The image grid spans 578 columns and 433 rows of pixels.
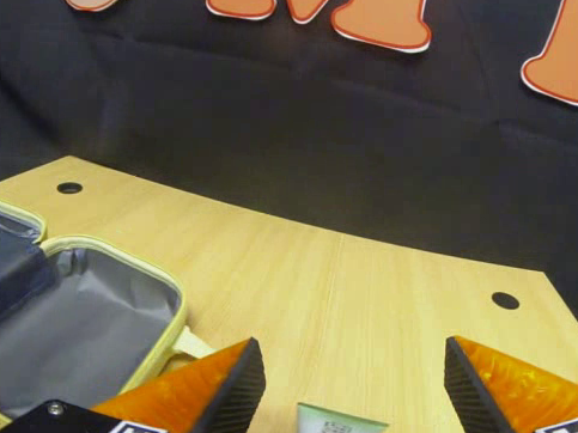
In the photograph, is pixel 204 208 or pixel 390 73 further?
pixel 204 208

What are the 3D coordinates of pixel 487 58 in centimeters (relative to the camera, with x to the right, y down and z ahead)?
(28.8, -26.3, 46.5)

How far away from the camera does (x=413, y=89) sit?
1.724ft

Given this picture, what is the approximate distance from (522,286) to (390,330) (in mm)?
322

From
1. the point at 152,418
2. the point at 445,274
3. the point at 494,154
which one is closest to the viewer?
the point at 152,418

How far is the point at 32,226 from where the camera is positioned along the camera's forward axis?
0.439 m

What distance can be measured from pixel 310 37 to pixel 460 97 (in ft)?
0.829

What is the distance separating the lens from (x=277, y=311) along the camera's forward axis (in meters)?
0.493

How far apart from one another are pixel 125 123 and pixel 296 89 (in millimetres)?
369

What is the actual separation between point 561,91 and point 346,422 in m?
0.583

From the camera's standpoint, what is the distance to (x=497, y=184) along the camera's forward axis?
57.3 cm

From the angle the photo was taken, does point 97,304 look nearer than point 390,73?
Yes

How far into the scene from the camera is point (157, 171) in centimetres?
74.8

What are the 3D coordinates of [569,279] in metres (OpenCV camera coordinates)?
(0.558, 0.164, 0.622)

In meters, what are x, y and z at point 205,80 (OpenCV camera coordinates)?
(-0.150, -0.257, 0.610)

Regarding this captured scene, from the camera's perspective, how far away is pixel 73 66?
0.666 m

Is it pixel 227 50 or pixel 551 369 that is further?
pixel 227 50

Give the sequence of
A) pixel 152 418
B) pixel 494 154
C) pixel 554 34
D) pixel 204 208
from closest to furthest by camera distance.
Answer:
pixel 152 418
pixel 554 34
pixel 494 154
pixel 204 208

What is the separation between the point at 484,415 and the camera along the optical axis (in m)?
0.090

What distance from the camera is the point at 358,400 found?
37.3 centimetres

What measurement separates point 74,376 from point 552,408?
39.8 centimetres

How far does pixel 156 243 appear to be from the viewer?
58.3 centimetres

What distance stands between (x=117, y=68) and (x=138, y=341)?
0.562 metres
